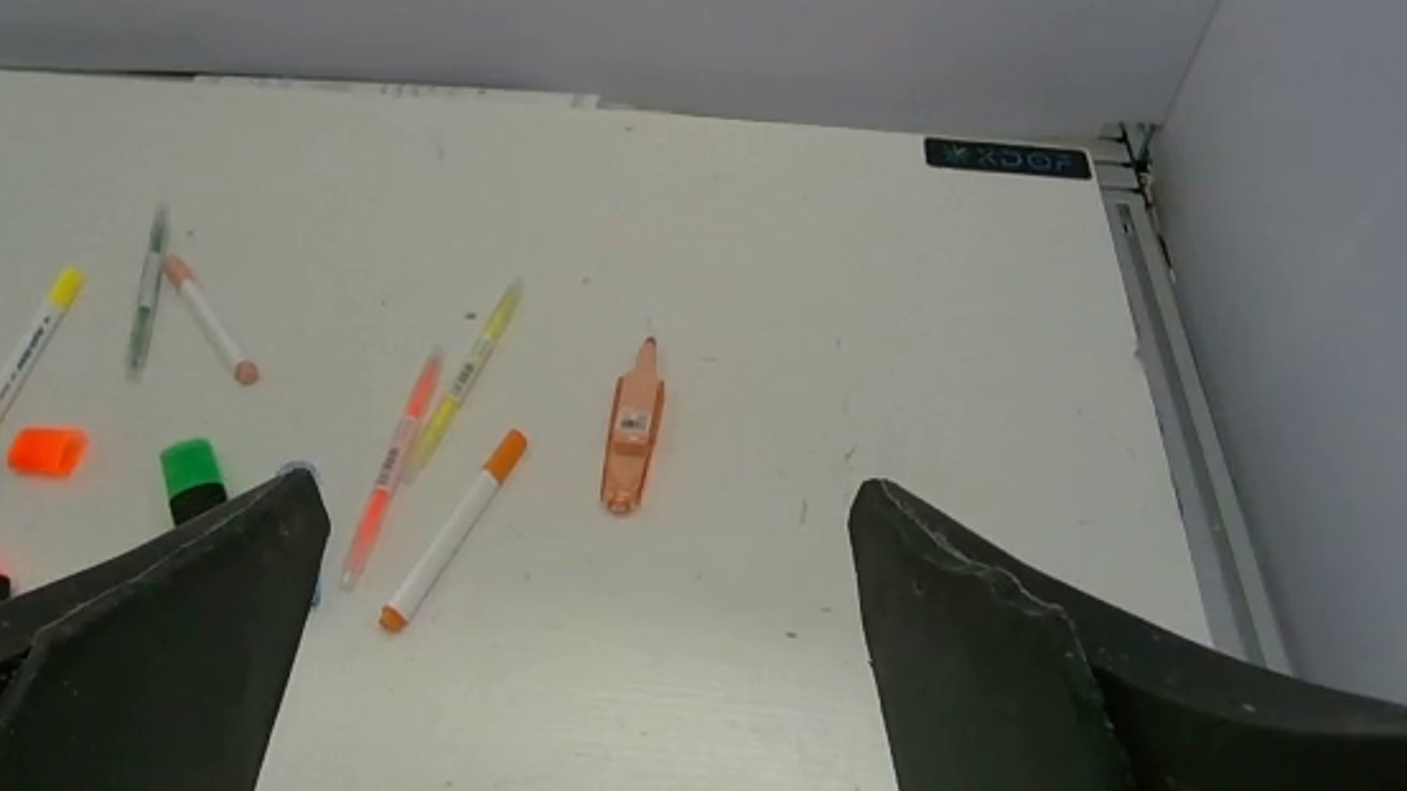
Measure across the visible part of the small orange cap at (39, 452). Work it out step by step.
Real span ≈ 3.7 cm
Edges: (8, 452), (82, 452)
Span in pixels = 82 − 8 = 74 px
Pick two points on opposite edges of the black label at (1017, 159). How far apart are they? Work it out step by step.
Real span ≈ 11.2 cm
Edges: (923, 150), (1091, 166)
Span in pixels = √((1091 − 923)² + (166 − 150)²) = 169 px
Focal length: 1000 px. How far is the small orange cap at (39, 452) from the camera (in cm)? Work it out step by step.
Distance from the camera = focal length × real span ÷ span in pixels = 1000 × 3.7 ÷ 74 = 50.0 cm
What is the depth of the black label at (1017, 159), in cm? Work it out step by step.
Distance from the camera = focal length × real span ÷ span in pixels = 1000 × 11.2 ÷ 169 = 66.3 cm
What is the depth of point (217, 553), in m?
0.112
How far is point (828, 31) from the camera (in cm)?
69.8
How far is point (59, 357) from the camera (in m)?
0.578
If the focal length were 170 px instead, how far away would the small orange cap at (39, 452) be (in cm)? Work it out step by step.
Distance from the camera = focal length × real span ÷ span in pixels = 170 × 3.7 ÷ 74 = 8.5 cm
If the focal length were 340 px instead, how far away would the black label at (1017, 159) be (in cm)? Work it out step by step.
Distance from the camera = focal length × real span ÷ span in pixels = 340 × 11.2 ÷ 169 = 22.5 cm
